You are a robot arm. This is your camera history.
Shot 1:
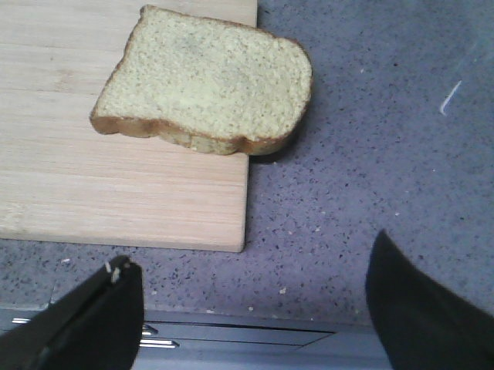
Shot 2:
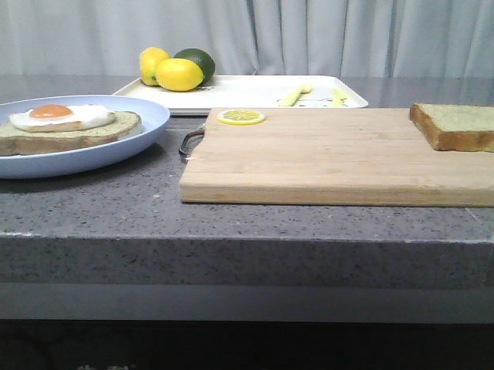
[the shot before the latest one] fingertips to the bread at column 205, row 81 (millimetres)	189
